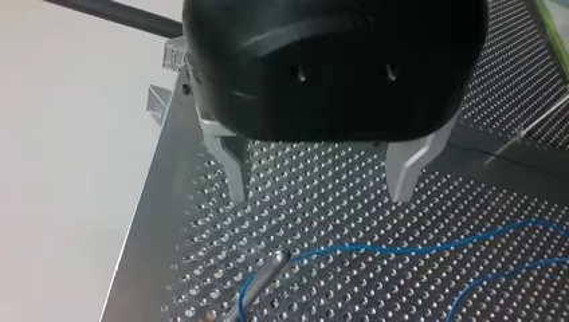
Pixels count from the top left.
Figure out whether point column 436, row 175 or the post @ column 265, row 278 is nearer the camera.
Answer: the post @ column 265, row 278
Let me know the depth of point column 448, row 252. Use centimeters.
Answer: 52.1 cm
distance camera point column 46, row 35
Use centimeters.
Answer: 53.5 cm
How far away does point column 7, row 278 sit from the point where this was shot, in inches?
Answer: 13.9 in
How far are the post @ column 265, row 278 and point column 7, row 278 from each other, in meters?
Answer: 0.236 m
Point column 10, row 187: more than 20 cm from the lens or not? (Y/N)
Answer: Y
